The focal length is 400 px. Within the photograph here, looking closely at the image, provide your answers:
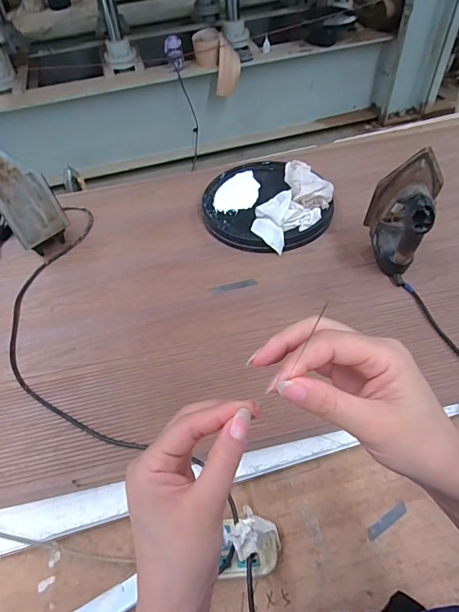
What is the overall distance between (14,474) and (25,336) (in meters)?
0.274

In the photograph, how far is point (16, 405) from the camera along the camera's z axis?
27.91 inches

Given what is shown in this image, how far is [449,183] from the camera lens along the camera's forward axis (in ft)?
3.263

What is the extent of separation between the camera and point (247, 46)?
90.79 inches

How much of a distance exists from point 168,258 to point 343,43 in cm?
227.1

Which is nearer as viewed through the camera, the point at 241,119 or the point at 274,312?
the point at 274,312

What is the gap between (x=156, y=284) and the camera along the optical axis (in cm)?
87.0

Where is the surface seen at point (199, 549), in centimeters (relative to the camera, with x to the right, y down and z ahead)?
(-1.6, 13.4, 21.9)

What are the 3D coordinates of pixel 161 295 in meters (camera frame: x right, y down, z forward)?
(-0.146, -0.022, 0.850)

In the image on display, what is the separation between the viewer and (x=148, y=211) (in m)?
1.045

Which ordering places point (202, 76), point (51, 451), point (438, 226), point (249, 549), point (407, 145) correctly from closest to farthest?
point (249, 549)
point (51, 451)
point (438, 226)
point (407, 145)
point (202, 76)

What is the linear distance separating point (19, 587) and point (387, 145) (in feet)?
4.171

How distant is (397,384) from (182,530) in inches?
5.71

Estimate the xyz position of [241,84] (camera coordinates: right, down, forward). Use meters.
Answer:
(0.075, -1.347, 2.414)

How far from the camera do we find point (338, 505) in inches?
25.47

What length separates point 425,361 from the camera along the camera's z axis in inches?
27.56

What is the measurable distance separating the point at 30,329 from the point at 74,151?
1.998 meters

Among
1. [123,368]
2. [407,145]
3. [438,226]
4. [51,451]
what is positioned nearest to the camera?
[51,451]

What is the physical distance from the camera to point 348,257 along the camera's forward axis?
0.889 m

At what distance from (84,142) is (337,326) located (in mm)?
2593

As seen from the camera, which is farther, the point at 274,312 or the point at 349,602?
the point at 274,312

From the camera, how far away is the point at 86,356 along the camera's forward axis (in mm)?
767
